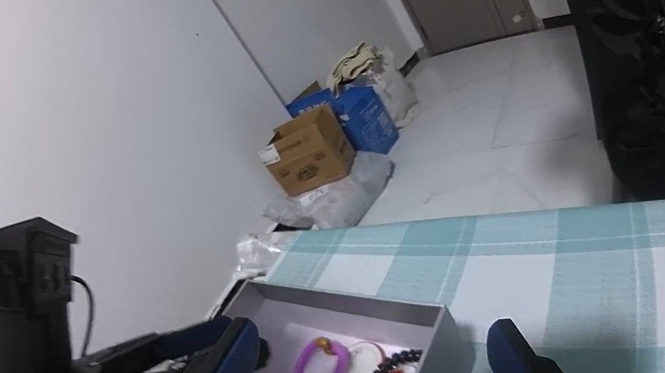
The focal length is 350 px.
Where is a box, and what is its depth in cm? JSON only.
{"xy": [308, 154], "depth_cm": 112.9}
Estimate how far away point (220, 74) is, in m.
1.091
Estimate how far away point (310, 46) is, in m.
1.467
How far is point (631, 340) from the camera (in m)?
0.150
